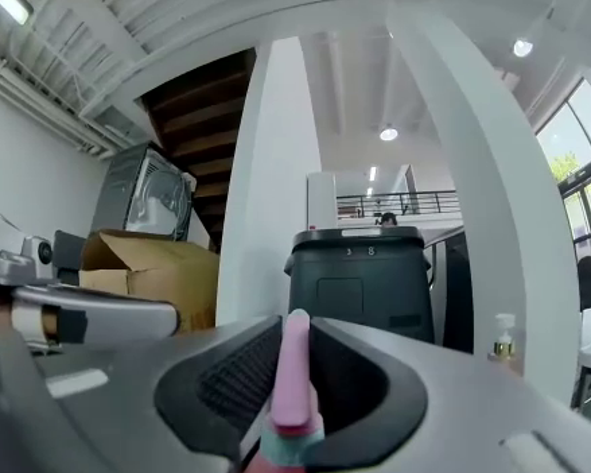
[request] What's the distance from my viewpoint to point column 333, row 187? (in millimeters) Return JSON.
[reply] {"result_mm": 1851}
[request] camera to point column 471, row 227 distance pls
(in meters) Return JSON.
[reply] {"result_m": 0.501}
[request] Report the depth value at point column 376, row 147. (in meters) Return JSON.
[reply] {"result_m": 5.621}
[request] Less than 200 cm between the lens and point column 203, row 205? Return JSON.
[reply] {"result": false}
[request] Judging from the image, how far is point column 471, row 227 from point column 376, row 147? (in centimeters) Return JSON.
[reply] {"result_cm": 609.6}
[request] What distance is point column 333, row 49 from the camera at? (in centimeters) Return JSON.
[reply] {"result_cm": 337.3}
